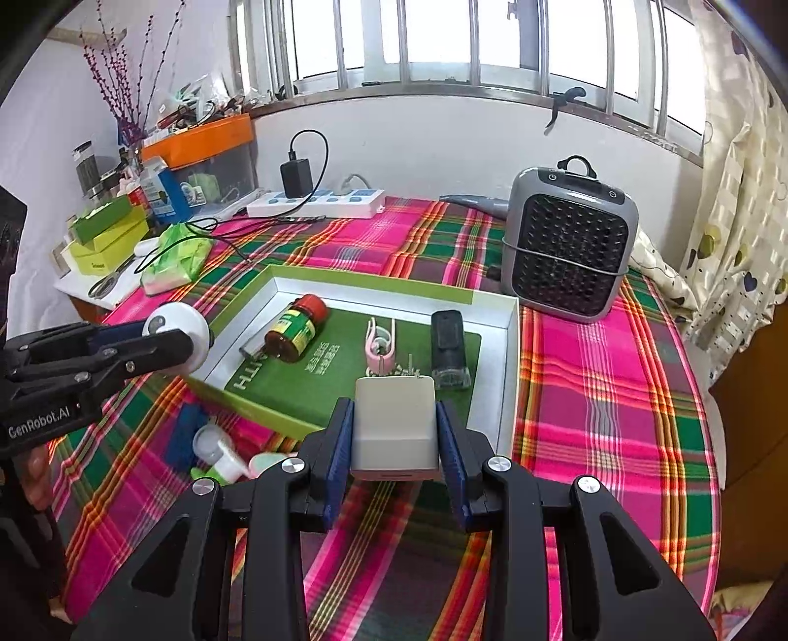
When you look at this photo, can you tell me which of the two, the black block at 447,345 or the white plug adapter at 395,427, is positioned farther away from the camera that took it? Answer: The black block.
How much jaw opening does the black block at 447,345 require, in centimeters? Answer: 2.5 cm.
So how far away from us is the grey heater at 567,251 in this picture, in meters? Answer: 0.213 m.
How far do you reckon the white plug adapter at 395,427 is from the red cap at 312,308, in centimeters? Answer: 16.0 cm.
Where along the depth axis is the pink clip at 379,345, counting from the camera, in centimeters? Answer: 22.8 cm.
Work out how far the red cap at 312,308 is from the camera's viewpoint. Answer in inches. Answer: 9.6 in.
